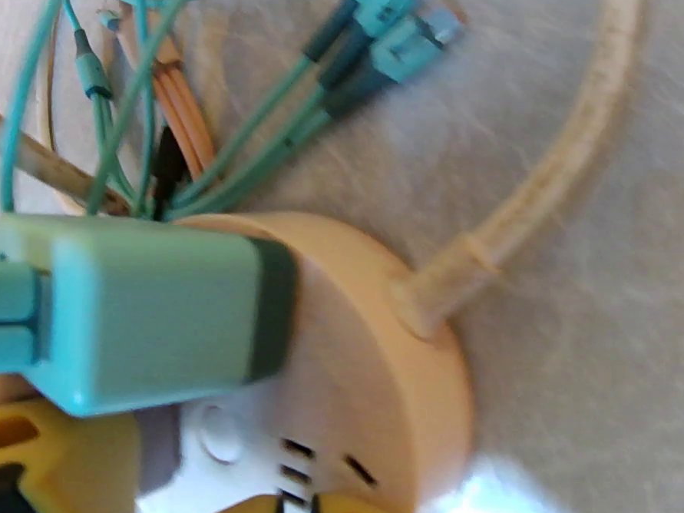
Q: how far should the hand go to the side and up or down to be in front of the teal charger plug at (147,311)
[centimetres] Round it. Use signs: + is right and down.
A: [-2, -4]
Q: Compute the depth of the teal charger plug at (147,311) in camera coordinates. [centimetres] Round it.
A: 7
